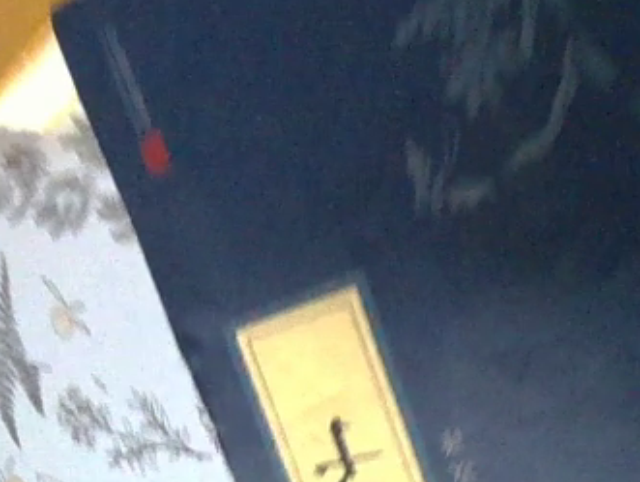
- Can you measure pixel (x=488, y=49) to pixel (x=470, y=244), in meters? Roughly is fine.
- 0.03 m
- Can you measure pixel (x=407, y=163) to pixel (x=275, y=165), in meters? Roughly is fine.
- 0.03 m
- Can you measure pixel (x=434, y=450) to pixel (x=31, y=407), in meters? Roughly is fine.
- 0.14 m
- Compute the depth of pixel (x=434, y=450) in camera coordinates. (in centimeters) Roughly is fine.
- 14 cm
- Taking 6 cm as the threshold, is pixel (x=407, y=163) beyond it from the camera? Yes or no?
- yes
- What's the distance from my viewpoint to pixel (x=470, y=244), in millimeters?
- 130 mm
